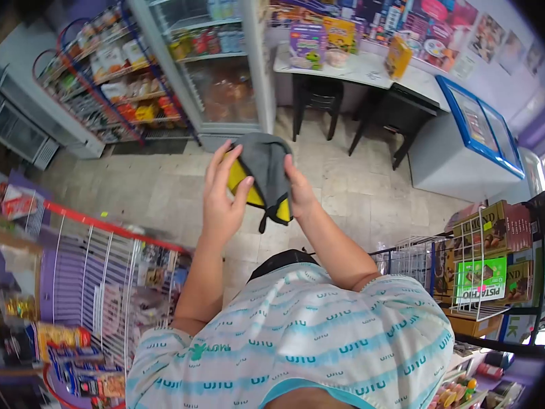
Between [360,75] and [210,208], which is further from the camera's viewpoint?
[360,75]

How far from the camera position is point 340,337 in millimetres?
179

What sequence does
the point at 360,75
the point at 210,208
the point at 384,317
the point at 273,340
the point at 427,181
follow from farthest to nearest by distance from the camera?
1. the point at 427,181
2. the point at 360,75
3. the point at 210,208
4. the point at 273,340
5. the point at 384,317

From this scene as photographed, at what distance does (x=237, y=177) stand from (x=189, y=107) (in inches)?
47.30

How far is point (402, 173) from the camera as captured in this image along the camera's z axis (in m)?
1.60

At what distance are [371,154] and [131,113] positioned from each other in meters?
2.06

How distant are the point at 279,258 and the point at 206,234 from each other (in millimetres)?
345

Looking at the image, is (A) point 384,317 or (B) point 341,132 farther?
(B) point 341,132

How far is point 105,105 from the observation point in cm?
116.2

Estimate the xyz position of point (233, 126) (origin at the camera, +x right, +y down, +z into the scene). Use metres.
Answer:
(-0.257, -0.527, 1.334)

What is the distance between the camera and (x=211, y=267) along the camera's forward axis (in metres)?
0.32

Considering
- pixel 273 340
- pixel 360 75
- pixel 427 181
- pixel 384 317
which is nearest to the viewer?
pixel 384 317

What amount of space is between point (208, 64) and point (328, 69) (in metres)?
0.70

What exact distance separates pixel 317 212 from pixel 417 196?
5.387ft

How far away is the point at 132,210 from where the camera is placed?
5.186ft

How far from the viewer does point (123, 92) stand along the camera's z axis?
3.535 ft

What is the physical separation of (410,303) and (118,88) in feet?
5.92

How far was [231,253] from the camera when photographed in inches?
56.14

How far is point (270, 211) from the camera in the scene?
355 millimetres

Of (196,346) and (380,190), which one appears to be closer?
(196,346)

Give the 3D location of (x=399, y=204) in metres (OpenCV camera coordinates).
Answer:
(1.050, -0.008, 1.509)

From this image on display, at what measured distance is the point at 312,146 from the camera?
5.687 ft

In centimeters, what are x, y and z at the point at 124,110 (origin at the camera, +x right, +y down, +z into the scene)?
(-117.1, -76.2, 124.2)
